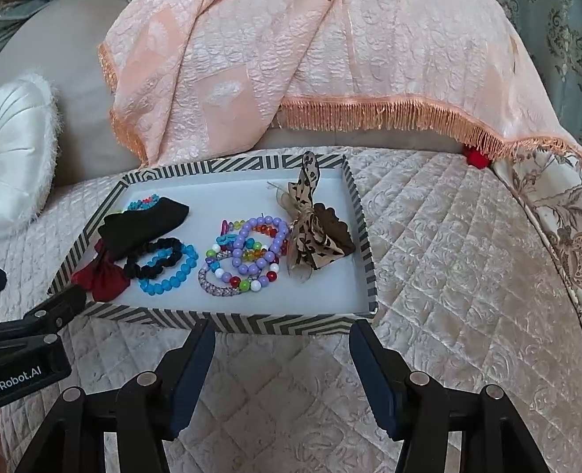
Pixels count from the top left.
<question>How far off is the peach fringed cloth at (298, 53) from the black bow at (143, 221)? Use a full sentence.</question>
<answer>Going straight from the black bow at (143, 221) to the peach fringed cloth at (298, 53) covers 30.7 cm.</answer>
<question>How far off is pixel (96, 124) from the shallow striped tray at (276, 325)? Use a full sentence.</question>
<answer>Going straight from the shallow striped tray at (276, 325) to pixel (96, 124) covers 55.1 cm.</answer>
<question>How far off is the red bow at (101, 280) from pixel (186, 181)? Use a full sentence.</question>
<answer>Going straight from pixel (186, 181) to the red bow at (101, 280) covers 18.6 cm.</answer>
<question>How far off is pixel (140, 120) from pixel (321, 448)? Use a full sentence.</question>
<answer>Going straight from pixel (321, 448) to pixel (140, 120) covers 52.2 cm.</answer>
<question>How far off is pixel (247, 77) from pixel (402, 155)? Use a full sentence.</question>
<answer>Going straight from pixel (402, 155) to pixel (247, 77) covers 27.3 cm.</answer>
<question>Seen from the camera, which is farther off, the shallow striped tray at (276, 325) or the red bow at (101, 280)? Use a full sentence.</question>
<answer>Looking at the shallow striped tray at (276, 325) and the red bow at (101, 280), the one further back is the red bow.</answer>
